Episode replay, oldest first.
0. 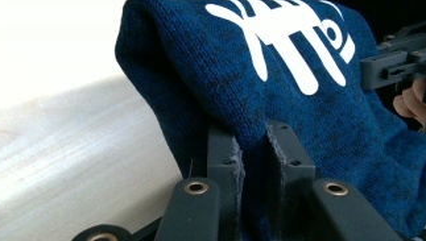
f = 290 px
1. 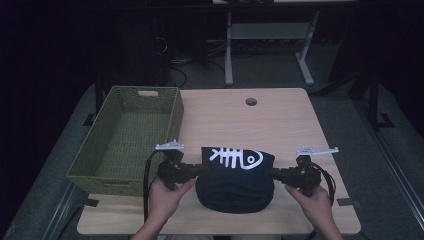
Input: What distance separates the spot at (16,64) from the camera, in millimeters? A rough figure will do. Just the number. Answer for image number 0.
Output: 210
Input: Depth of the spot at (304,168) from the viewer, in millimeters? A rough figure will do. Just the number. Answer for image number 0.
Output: 72
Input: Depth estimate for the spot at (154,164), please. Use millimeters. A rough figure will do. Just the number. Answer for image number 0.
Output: 220
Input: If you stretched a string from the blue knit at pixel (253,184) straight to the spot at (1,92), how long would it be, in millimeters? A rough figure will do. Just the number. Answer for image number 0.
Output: 189
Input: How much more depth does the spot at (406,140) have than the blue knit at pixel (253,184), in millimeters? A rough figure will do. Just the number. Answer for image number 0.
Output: 110
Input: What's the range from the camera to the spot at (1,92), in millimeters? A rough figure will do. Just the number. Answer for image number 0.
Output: 195
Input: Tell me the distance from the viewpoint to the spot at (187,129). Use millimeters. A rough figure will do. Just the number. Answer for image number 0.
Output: 100
